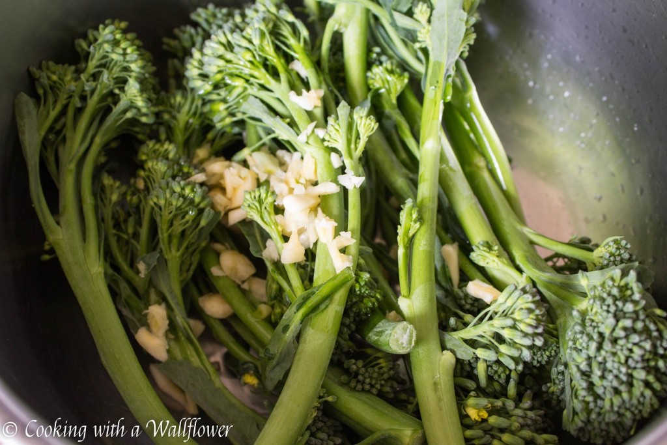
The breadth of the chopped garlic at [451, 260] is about 0.004 metres.
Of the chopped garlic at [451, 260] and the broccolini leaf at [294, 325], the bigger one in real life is the broccolini leaf.
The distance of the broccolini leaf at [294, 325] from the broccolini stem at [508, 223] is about 0.089 metres.
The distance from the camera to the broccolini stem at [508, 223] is 0.268 metres.
